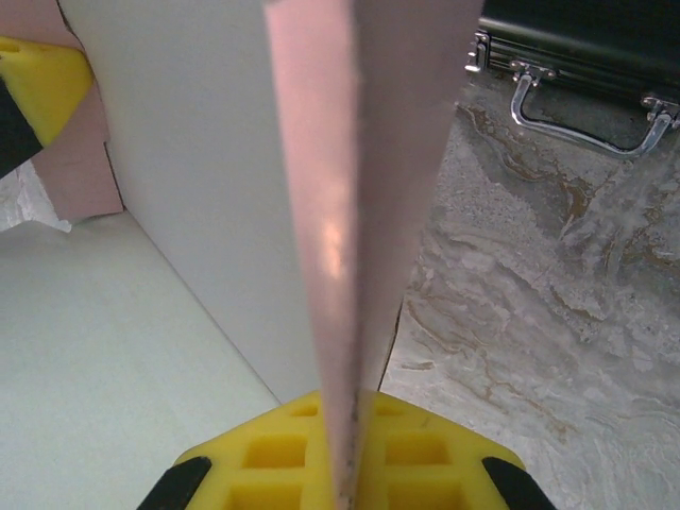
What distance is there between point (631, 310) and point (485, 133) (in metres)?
0.171

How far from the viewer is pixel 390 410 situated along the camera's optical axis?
0.080 m

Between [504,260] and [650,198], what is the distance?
0.111m

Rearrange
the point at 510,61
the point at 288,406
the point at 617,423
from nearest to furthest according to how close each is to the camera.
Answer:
1. the point at 288,406
2. the point at 617,423
3. the point at 510,61

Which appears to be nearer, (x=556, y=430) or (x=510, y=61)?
(x=556, y=430)

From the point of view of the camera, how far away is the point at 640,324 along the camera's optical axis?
28.0 cm

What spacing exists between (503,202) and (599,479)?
0.658 feet

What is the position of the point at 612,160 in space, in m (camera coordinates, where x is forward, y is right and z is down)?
(0.309, 0.204, -0.071)

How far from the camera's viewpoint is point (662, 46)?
0.844 ft

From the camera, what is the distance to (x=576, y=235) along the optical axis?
0.304m

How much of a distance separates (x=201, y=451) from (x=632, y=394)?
304 millimetres

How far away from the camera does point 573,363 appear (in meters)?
0.286

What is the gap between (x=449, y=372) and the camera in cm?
30.8

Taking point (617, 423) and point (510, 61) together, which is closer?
point (617, 423)

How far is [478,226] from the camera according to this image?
0.326 metres

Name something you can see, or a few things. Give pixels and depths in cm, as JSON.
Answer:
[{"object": "case", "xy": [595, 38], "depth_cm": 27.2}]

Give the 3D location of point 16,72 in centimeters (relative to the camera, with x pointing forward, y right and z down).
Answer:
(14.9, -11.8, -6.6)

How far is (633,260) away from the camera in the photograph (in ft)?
0.952
